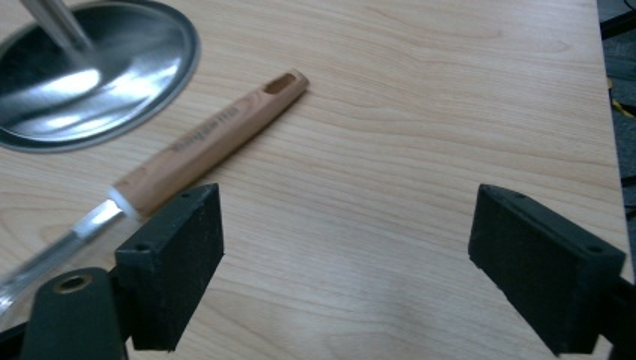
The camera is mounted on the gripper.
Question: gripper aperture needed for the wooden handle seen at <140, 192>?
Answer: Somewhere near 1.9 cm.

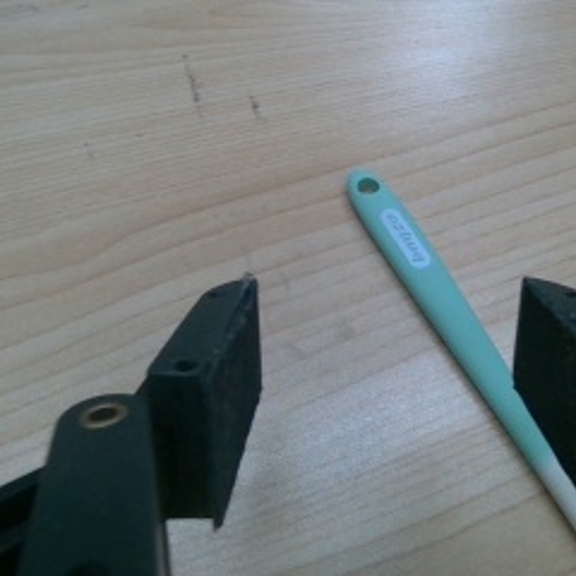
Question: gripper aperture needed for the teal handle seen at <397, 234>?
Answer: Somewhere near 1.3 cm.

